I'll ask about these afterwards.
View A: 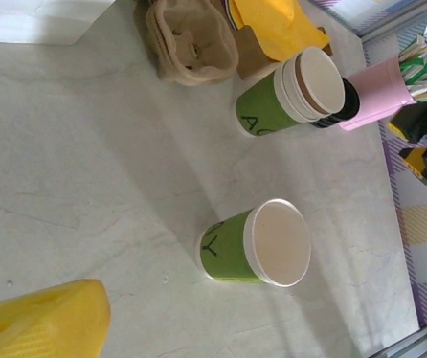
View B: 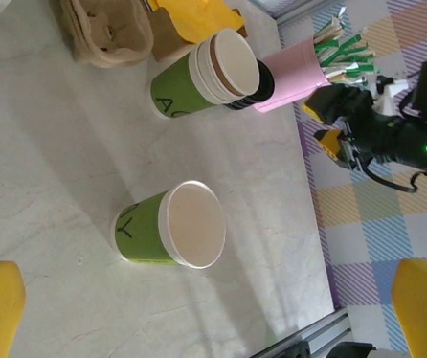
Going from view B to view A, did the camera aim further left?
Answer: Yes.
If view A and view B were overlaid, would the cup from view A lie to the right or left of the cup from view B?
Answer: Right.
